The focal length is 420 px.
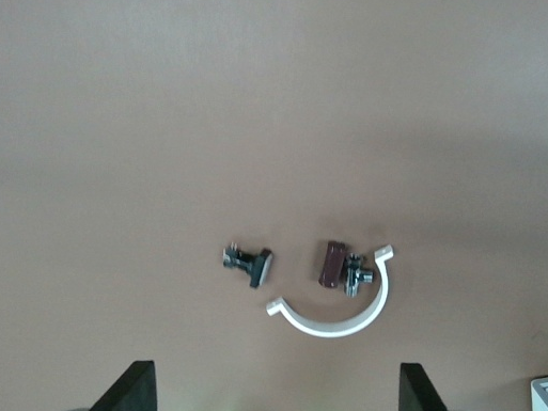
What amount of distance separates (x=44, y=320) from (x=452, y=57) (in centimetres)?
69.7

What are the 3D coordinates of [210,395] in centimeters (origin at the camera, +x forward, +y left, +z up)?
(67.4, 10.4, -31.5)

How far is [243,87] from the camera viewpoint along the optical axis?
0.528 meters

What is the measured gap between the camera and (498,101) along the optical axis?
498mm

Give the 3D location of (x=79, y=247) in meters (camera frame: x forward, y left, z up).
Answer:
(0.618, 0.282, -0.061)

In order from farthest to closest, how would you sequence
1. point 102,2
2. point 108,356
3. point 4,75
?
point 108,356, point 4,75, point 102,2

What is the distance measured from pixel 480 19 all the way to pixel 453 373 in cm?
50.2

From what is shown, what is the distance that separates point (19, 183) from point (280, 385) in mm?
487

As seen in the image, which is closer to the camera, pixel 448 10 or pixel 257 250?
pixel 448 10

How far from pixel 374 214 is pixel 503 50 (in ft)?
0.821

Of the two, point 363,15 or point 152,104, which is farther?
point 152,104

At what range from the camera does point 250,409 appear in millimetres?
675

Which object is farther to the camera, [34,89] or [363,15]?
[34,89]

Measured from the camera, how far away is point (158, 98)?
54.3 cm

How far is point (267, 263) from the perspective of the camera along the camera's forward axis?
578 mm

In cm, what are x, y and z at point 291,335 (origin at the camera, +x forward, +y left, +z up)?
(62.5, -2.6, -20.0)

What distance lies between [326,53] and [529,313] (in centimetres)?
46.7

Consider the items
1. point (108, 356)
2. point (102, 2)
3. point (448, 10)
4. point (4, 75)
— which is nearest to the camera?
point (448, 10)

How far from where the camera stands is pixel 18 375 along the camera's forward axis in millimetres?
699

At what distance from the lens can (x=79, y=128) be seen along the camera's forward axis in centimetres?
56.6

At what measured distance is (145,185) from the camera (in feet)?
1.899

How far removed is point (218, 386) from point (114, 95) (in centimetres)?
46.6

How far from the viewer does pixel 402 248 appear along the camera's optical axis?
22.26 inches
